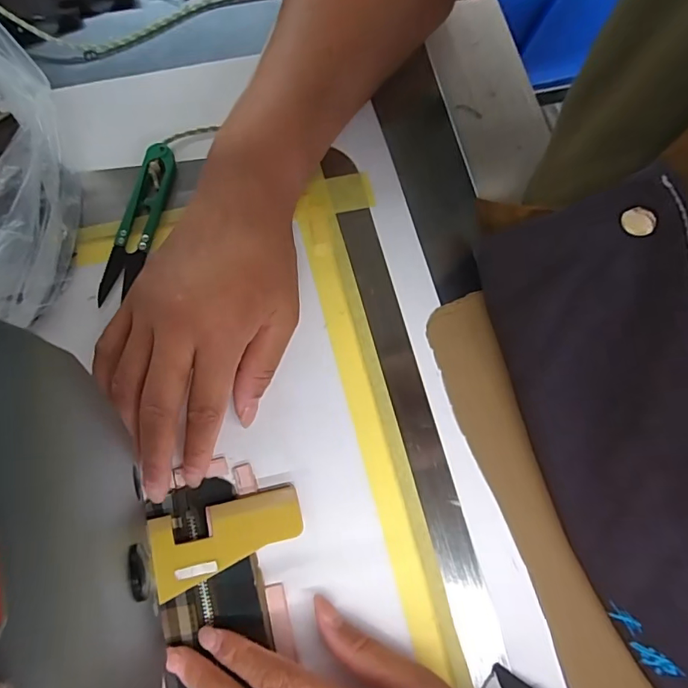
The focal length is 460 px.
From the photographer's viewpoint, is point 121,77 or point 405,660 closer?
point 405,660

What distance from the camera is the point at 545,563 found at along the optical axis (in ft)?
0.860

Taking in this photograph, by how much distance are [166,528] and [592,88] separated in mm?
293

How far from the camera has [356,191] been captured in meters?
0.299

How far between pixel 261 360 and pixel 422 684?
0.562 ft

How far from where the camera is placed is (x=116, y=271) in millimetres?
260

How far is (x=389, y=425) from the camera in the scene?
26.5 centimetres

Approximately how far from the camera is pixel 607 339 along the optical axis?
220mm

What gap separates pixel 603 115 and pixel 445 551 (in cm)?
22.2

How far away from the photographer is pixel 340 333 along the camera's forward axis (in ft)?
0.903

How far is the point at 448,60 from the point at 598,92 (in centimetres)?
16.2

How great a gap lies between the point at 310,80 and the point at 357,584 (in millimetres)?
269

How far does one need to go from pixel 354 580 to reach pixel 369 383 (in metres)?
0.105

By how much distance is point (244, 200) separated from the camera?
231 mm

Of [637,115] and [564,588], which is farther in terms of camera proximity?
[564,588]

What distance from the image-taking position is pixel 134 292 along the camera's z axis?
0.749 ft

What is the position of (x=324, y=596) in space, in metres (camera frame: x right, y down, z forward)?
(-0.013, 0.132, 0.239)

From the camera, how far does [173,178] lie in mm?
280

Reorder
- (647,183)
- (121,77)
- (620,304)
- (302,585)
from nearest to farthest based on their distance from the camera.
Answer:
(647,183), (620,304), (302,585), (121,77)

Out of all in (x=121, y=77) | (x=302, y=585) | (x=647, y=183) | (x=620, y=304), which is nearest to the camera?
(x=647, y=183)

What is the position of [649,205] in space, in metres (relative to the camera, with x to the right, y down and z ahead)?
(0.113, -0.052, 0.198)

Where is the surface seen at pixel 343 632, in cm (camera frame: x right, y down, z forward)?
(-0.3, 14.2, 22.7)
